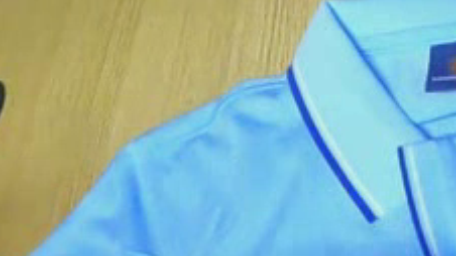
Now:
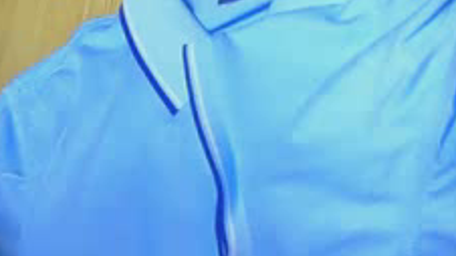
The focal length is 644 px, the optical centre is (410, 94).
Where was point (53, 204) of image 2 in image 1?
out of view
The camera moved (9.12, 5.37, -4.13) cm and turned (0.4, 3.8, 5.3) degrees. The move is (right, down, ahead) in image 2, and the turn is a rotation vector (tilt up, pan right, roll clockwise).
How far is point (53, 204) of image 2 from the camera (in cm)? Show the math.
Same point in image 1: out of view, so can't triangulate
Depth ≈ 31.3 cm
